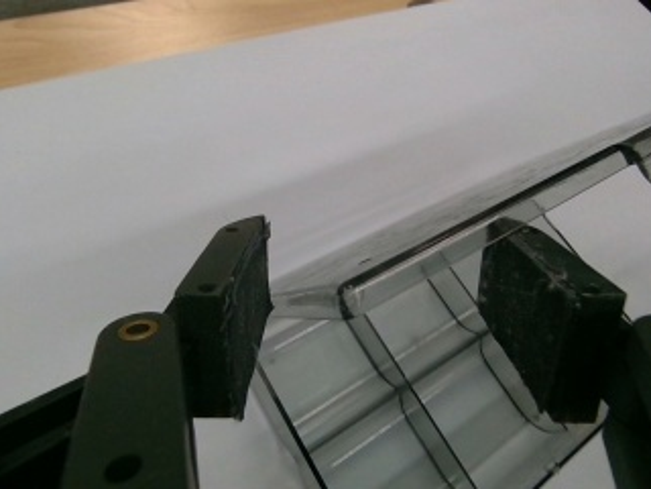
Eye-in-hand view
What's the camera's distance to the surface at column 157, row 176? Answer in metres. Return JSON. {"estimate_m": 0.256}
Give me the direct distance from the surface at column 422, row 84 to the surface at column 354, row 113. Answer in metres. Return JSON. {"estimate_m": 0.072}
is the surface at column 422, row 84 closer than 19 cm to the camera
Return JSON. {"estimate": false}
